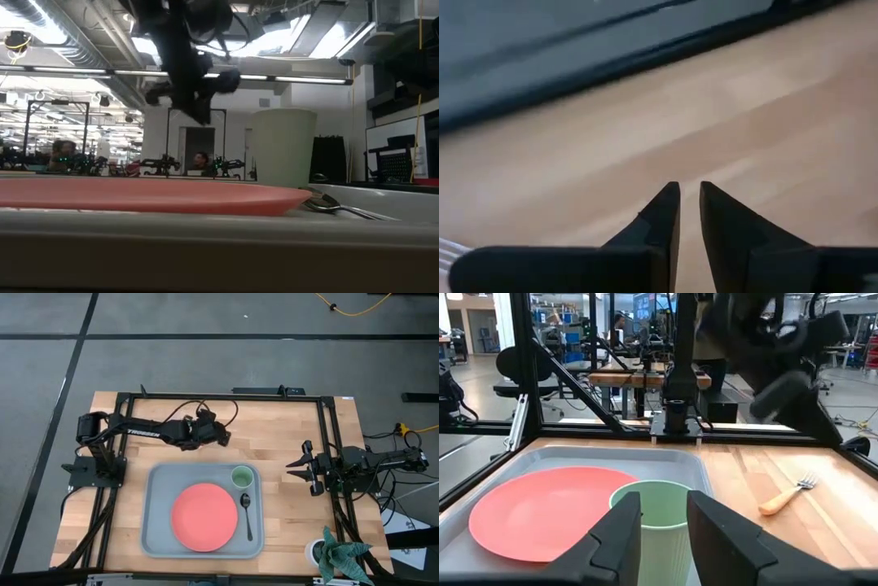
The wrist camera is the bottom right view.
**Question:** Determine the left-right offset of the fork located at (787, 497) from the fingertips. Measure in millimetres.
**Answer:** 223mm right

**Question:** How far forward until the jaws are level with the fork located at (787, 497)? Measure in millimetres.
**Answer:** about 339mm

